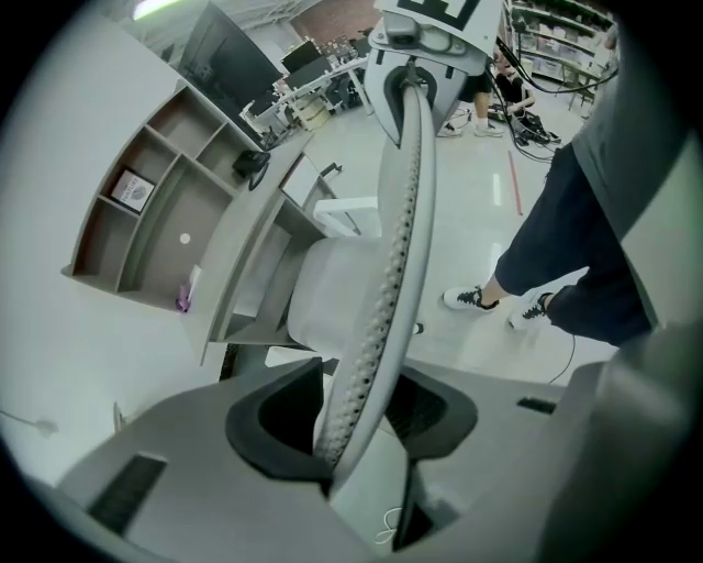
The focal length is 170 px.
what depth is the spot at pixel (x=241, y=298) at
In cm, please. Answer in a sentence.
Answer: Seen from the camera, the spot at pixel (x=241, y=298) lies at a depth of 89.0 cm.
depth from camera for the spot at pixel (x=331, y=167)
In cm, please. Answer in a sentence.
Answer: The range from the camera to the spot at pixel (x=331, y=167) is 145.8 cm.
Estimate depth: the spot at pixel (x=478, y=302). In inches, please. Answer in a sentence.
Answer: The depth of the spot at pixel (x=478, y=302) is 25.3 in.
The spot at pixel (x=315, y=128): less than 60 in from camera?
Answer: No.
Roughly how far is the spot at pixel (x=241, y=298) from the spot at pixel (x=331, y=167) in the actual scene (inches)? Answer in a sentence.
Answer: The spot at pixel (x=241, y=298) and the spot at pixel (x=331, y=167) sit about 56.5 in from each other.
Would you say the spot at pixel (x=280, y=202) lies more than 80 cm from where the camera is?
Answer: No.
